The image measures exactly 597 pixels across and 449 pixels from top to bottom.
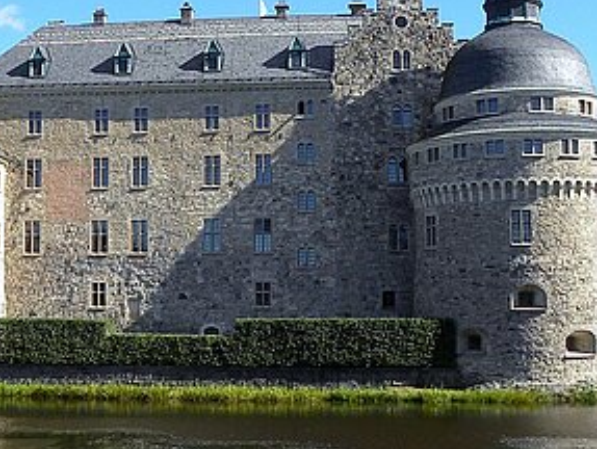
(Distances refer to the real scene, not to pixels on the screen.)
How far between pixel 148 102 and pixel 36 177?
6472 mm

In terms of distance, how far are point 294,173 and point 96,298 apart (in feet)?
35.8

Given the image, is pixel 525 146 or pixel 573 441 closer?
pixel 573 441

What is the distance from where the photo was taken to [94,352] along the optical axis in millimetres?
43606

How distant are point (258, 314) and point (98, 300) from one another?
7.61m

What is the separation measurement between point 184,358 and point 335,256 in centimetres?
932

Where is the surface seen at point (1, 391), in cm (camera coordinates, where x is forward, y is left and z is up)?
(4149, 1145, -643)

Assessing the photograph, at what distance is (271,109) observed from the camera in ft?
164

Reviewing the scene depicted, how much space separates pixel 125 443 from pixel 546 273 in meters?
20.4

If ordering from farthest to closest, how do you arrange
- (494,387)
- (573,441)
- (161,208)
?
(161,208) > (494,387) > (573,441)

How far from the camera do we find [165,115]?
5049cm

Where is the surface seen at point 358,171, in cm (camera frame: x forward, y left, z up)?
(4899, -269, 241)

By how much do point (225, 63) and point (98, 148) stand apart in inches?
285

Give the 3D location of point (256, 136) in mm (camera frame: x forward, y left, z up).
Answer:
(49914, 1943, 4099)

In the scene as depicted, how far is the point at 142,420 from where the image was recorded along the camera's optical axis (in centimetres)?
3395

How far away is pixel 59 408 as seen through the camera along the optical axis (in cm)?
3774

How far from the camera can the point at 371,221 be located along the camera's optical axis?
4886 centimetres

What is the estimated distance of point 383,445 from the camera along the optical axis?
94.0ft

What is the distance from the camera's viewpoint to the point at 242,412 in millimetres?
37201

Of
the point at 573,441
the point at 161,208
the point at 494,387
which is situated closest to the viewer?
the point at 573,441

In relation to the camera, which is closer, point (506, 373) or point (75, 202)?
point (506, 373)

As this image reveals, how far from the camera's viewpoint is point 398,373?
141 feet

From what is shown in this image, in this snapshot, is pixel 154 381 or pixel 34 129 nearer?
pixel 154 381
